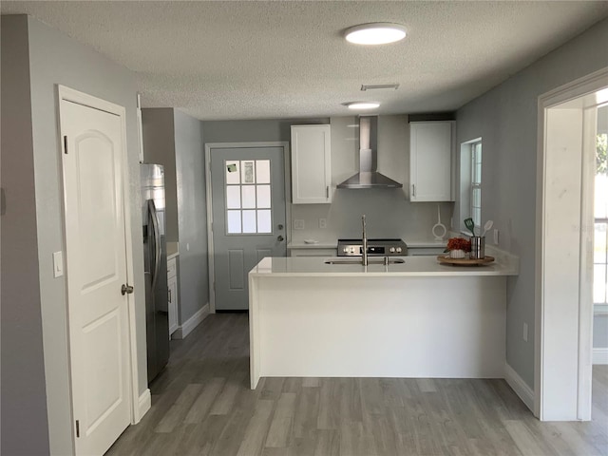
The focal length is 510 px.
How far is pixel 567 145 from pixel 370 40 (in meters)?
1.45

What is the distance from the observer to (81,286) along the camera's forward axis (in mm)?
2721

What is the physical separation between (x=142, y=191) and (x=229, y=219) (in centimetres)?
245

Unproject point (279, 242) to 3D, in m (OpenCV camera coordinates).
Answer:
(-0.30, 0.18, 6.29)

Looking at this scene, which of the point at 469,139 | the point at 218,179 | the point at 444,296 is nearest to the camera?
the point at 444,296

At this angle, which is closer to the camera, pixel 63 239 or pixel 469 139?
pixel 63 239

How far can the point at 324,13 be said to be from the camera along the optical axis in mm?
2334

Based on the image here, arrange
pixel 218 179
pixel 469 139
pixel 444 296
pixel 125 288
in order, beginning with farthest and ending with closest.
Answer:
pixel 218 179 > pixel 469 139 > pixel 444 296 > pixel 125 288

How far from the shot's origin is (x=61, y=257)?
2533 millimetres

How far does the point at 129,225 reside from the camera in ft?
10.9

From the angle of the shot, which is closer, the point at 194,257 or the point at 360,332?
the point at 360,332

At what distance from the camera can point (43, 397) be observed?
241 centimetres

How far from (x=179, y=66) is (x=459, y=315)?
109 inches

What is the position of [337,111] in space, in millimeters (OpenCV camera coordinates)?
(371, -1279, 5617)

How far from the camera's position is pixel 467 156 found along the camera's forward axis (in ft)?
18.3

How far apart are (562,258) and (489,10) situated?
165cm

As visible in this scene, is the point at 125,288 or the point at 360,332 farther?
the point at 360,332

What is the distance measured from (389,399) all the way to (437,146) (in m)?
3.12

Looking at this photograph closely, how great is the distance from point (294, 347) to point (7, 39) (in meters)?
2.88

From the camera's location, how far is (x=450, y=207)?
240 inches

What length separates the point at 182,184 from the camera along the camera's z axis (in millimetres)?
5508

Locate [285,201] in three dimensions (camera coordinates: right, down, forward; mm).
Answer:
(-227, -320, 6262)

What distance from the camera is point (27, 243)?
7.70 feet
